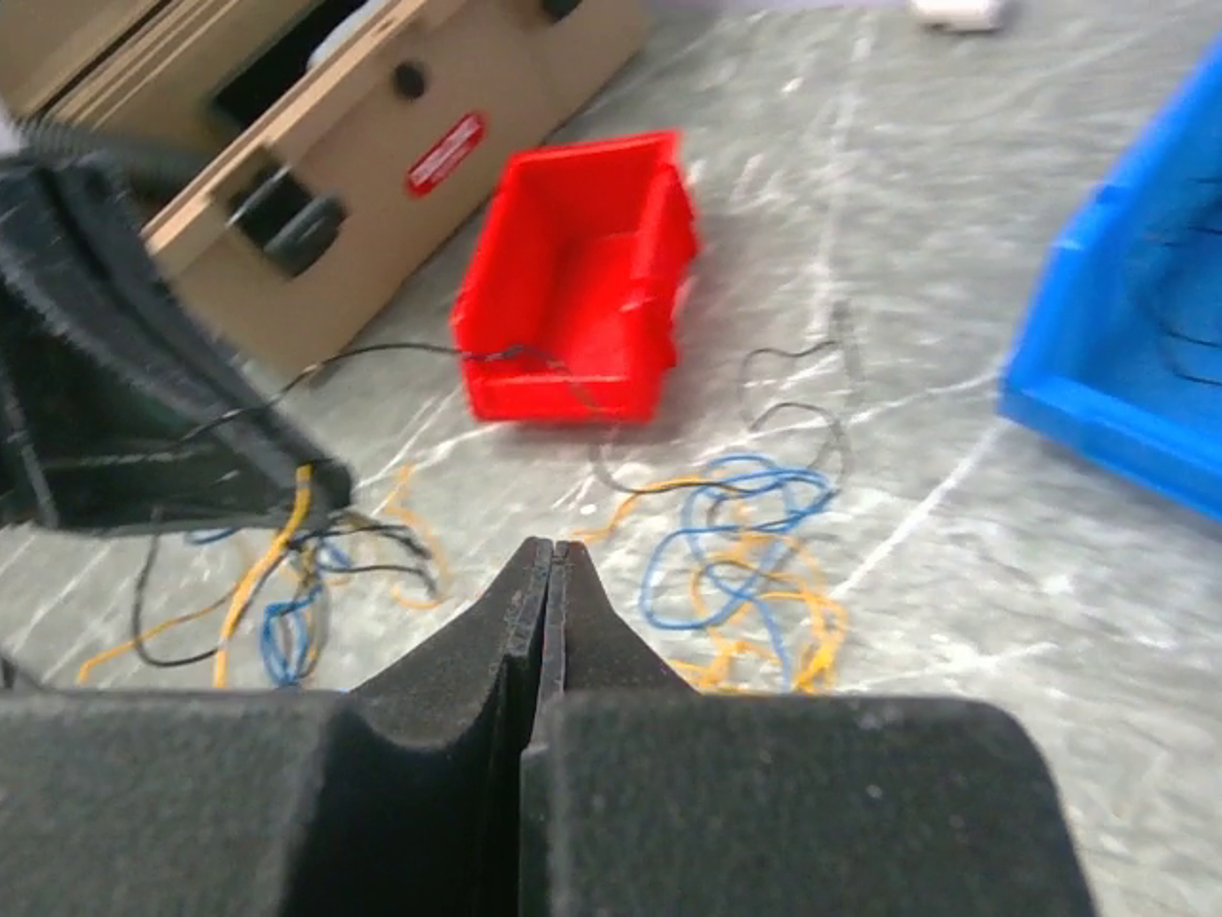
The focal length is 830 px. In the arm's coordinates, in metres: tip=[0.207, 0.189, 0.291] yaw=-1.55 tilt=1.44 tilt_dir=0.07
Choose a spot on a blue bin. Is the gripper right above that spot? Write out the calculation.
Blue bin: pixel (1196, 354)
Where the gripper would land: (807, 809)
Offset right in the picture ≈ 0.218 m
Offset up in the picture ≈ 0.194 m
Picture right, in the arm's axes = (cos(yaw), sin(yaw)) = (cos(-1.55), sin(-1.55)) = (0.021, -1.000)
Picture up, in the arm's axes = (-sin(yaw), cos(yaw)) = (1.000, 0.021)
Move = offset right × picture right + offset up × picture up = 0.218 × (0.021, -1.000) + 0.194 × (1.000, 0.021) = (0.199, -0.214) m
Goal = tip + move = (0.207, 0.189) + (0.199, -0.214) = (0.406, -0.025) m
Distance to move = √(0.199² + (-0.214)²) = 0.292 m
Lined up (within 0.02 m)? 0.292 ≥ 0.02, so no
